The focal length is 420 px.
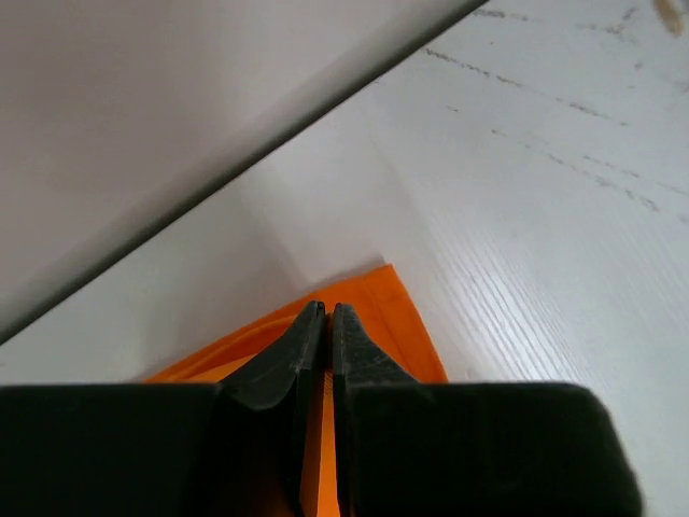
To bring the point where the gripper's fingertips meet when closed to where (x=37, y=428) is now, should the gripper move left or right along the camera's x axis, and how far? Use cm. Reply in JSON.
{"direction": "left", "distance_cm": 1.8}

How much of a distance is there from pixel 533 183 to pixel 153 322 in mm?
235

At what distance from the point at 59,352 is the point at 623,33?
0.371 metres

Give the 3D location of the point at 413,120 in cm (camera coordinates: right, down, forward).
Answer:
(3.7, -8.0, 23.2)

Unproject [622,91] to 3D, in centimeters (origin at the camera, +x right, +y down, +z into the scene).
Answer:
(15.1, -9.5, 22.8)

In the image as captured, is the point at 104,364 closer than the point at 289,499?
No

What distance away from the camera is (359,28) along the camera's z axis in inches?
8.05

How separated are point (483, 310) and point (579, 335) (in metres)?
0.059

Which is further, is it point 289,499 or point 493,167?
point 493,167

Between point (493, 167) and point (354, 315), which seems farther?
point (493, 167)

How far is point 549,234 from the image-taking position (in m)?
0.238

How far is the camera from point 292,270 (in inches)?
9.61

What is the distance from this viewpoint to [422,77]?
22.9 cm

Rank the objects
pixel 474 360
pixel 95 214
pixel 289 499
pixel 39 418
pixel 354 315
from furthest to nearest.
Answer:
pixel 474 360 → pixel 95 214 → pixel 354 315 → pixel 289 499 → pixel 39 418

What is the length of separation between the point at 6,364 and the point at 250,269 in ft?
0.537

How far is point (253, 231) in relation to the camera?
0.794 ft

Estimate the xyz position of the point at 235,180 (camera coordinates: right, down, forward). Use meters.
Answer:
(-0.064, -0.048, 0.238)

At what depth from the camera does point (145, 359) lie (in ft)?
0.830

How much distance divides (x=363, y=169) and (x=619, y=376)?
0.635 ft

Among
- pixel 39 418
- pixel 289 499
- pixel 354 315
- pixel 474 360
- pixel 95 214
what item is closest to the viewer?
pixel 39 418

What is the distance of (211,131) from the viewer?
0.213 m

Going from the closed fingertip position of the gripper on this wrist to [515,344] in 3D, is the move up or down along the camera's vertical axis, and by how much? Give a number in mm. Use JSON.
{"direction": "down", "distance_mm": 30}

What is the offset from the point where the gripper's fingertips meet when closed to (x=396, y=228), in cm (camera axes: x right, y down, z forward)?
(3.4, -3.6, 9.0)

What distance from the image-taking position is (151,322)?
25.0 cm

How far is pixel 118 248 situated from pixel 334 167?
13.7 centimetres

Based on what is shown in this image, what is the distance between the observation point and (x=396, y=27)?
21.7 cm

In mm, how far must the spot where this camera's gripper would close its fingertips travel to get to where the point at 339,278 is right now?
95
